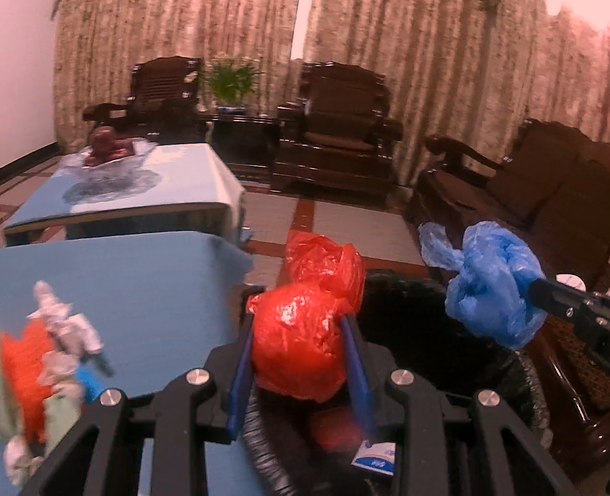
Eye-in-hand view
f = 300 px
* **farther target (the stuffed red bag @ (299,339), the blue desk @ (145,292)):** the blue desk
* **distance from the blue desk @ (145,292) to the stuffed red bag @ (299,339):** 0.31 meters
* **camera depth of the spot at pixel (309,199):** 1.99 meters
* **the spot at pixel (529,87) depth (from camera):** 1.46 meters
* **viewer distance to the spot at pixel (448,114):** 2.33 meters
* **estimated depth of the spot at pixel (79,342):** 0.23 meters
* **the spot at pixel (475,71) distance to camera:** 2.09 meters
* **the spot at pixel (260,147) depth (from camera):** 2.10 meters
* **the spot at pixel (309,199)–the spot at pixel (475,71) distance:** 2.09 meters
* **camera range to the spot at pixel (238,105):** 2.00 meters
